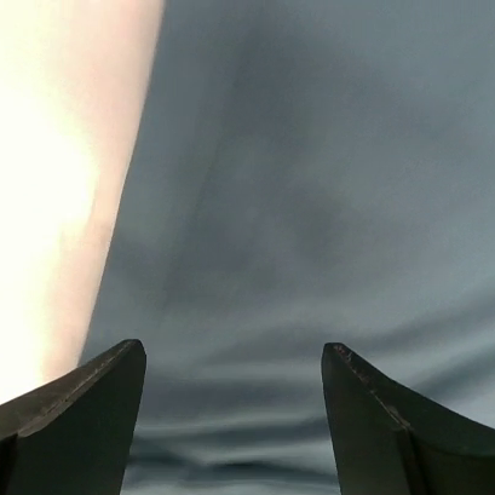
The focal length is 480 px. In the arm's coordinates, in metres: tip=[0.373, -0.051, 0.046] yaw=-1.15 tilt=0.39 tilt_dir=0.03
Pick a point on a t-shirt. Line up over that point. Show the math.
T-shirt: pixel (402, 180)
Spot straight below the gripper: (223, 303)
Offset right in the image ≈ 0.060 m
Offset up in the image ≈ 0.044 m
Image right, in the arm's axes = (cos(yaw), sin(yaw)) = (cos(-1.15), sin(-1.15)) = (0.408, -0.913)
Image up, in the arm's axes = (-sin(yaw), cos(yaw)) = (0.913, 0.408)
Move = offset right × image right + offset up × image up = 0.060 × (0.408, -0.913) + 0.044 × (0.913, 0.408) = (0.065, -0.037) m
Target = tip + move = (0.373, -0.051) + (0.065, -0.037) = (0.438, -0.088) m
Length of the move = √(0.065² + (-0.037)²) = 0.075 m
Lined up to begin with (within 0.02 m)? 0.075 ≥ 0.02, so no
